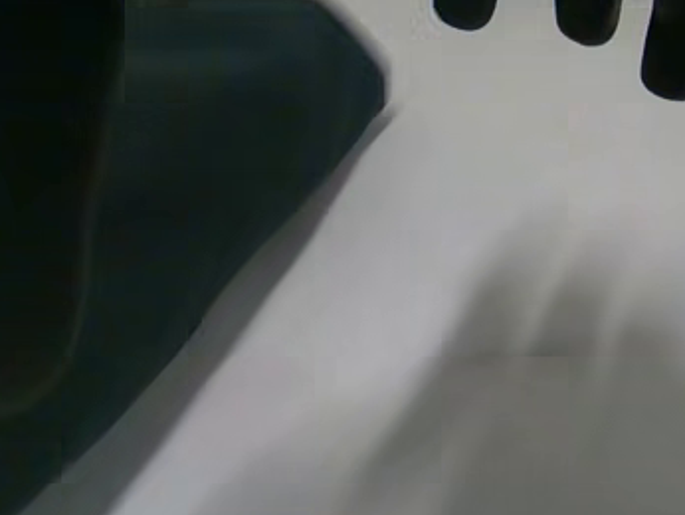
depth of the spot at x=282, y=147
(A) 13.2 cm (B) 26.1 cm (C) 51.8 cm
(B) 26.1 cm

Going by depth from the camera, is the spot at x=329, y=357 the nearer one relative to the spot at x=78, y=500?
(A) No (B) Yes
(A) No

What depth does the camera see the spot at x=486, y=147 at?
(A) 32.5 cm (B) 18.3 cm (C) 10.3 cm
(A) 32.5 cm

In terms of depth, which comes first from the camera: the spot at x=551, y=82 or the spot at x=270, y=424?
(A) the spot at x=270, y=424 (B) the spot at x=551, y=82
(A) the spot at x=270, y=424

